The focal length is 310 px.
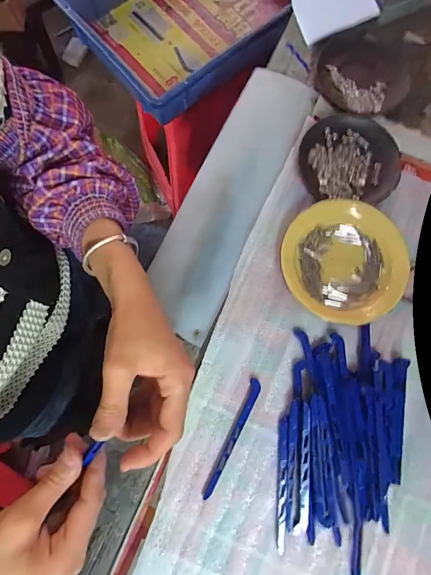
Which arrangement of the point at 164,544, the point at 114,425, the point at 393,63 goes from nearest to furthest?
1. the point at 114,425
2. the point at 164,544
3. the point at 393,63

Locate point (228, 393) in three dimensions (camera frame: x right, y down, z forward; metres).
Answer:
(0.014, 0.111, 0.325)

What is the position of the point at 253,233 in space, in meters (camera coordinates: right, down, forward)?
(0.043, -0.062, 0.358)

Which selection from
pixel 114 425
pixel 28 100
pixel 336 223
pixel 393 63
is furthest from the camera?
pixel 393 63

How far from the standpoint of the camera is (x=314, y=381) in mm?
321

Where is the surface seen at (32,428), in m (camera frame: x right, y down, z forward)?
(-0.239, 0.184, 0.409)

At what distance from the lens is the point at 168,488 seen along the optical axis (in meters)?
0.301

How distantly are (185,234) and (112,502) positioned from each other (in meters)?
0.275

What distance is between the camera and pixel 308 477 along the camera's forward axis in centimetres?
30.3

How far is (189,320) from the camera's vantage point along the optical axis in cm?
33.9

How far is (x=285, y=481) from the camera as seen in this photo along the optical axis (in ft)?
1.010

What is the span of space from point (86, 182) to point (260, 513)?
0.348 metres

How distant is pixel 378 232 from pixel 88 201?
0.996 feet

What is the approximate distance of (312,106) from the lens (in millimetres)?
387

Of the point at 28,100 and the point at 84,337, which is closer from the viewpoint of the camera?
the point at 28,100

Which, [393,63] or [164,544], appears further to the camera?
[393,63]

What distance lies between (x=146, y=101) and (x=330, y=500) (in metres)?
0.585

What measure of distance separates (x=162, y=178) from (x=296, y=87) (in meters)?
0.523

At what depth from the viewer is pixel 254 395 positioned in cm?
32.4

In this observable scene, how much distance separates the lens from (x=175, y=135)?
0.640 m

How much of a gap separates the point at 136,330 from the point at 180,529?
21.0cm

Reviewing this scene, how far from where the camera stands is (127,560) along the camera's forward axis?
11.52 inches

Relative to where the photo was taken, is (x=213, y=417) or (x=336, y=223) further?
(x=336, y=223)
